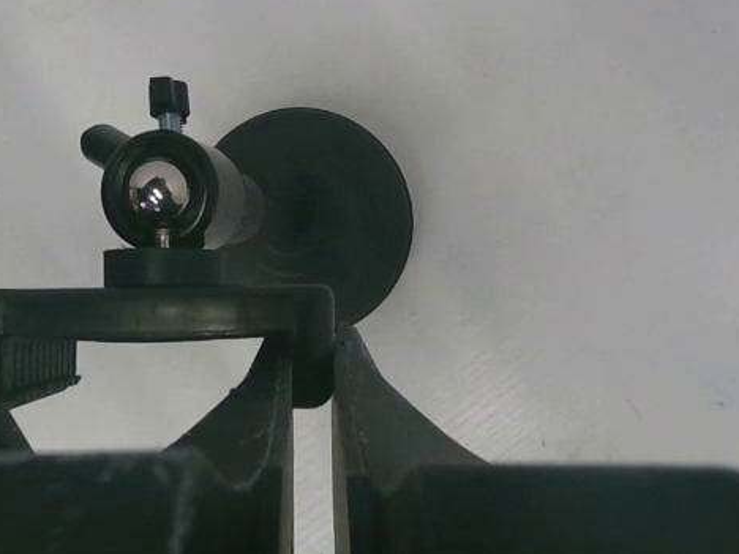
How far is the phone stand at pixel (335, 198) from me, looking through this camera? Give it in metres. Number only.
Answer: 0.29
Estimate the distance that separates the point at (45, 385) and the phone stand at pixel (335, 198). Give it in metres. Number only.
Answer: 0.19
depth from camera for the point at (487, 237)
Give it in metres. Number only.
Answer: 0.30
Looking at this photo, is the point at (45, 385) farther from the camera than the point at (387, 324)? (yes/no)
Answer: No.
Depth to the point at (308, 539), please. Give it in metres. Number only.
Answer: 0.30
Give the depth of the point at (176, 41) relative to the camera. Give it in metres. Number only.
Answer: 0.31
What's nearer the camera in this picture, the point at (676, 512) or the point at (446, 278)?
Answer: point at (676, 512)
